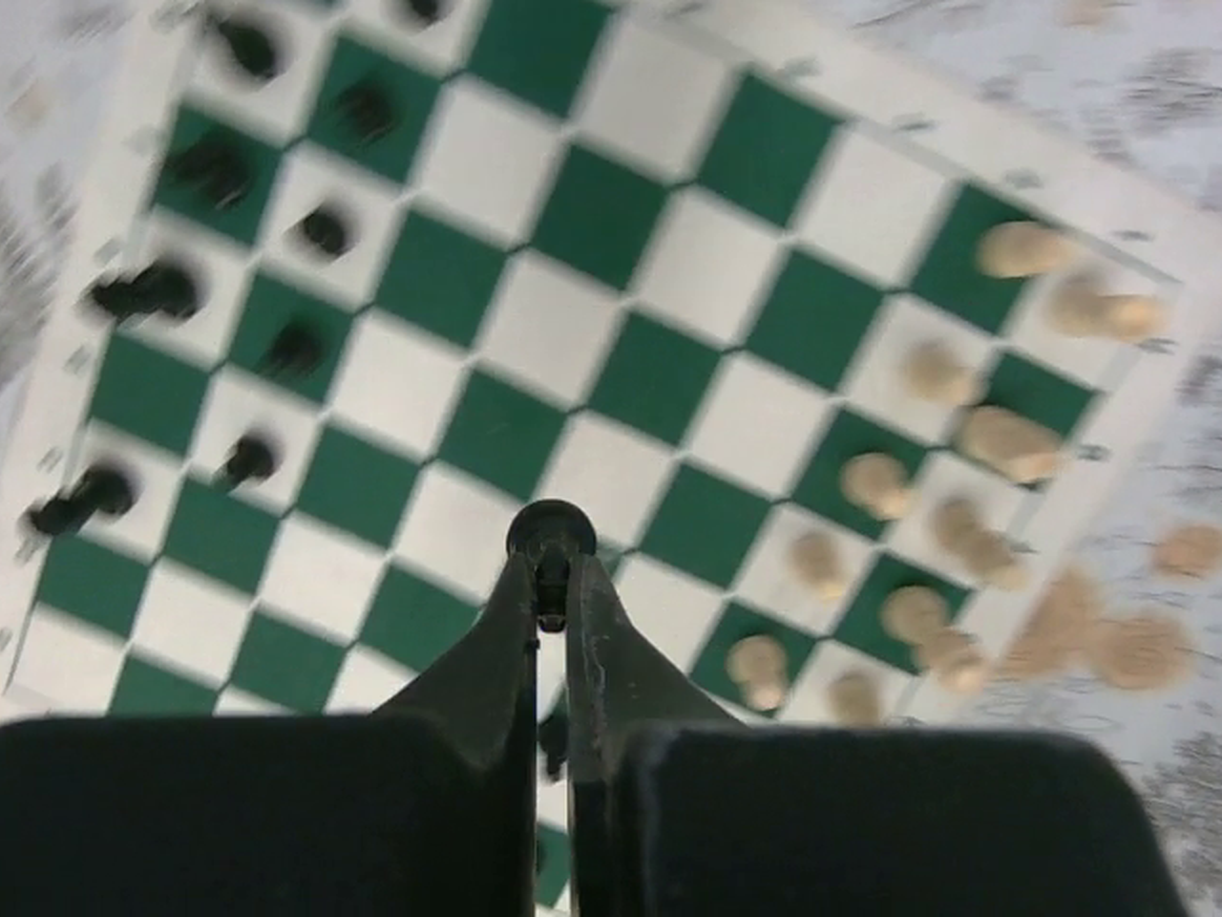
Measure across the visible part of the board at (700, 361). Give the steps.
Real span ~ 36.6 cm
Endpoints: (39, 360), (1189, 362)
Apparent span = sqrt((1189 - 39)**2 + (362 - 360)**2) = 1150 px
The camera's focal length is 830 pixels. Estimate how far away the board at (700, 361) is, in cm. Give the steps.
Distance = focal length * real span / apparent span = 830 * 36.6 / 1150 = 26.4 cm
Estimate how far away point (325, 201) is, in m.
0.251
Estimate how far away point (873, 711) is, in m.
0.288
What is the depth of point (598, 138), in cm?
24.2
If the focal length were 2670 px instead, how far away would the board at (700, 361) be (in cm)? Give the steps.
Distance = focal length * real span / apparent span = 2670 * 36.6 / 1150 = 85.0 cm
